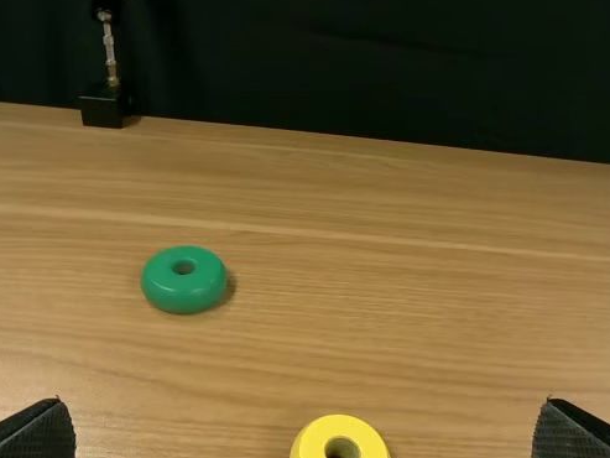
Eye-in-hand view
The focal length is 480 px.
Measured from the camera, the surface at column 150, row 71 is 70cm away.
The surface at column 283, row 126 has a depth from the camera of 73cm.
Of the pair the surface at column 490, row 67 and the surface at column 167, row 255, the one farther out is the surface at column 490, row 67.
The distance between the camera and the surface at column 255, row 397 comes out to 27cm.
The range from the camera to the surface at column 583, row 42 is 64cm.
